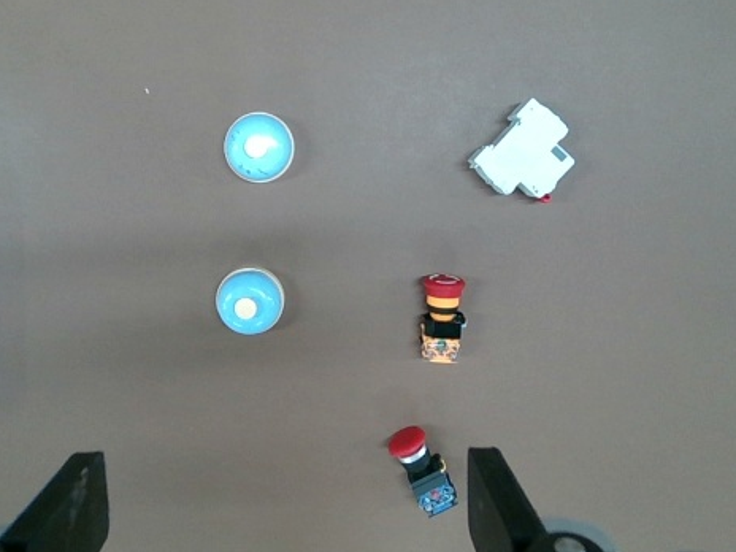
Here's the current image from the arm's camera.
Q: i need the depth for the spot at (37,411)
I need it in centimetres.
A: ~60.4 centimetres
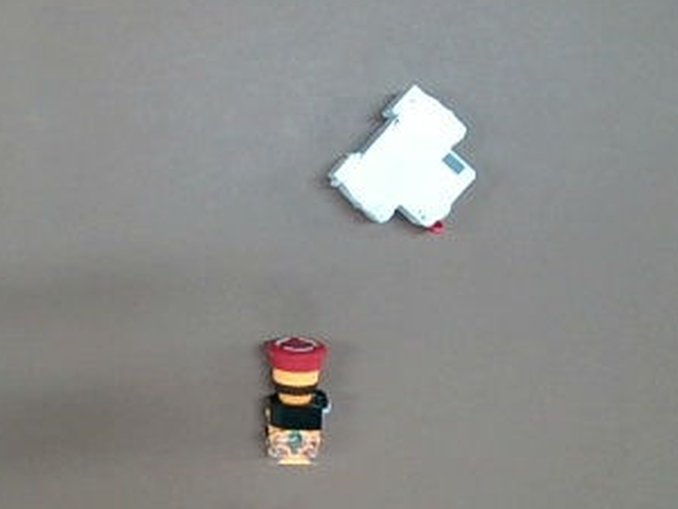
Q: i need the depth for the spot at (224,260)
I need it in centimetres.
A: ~56.7 centimetres
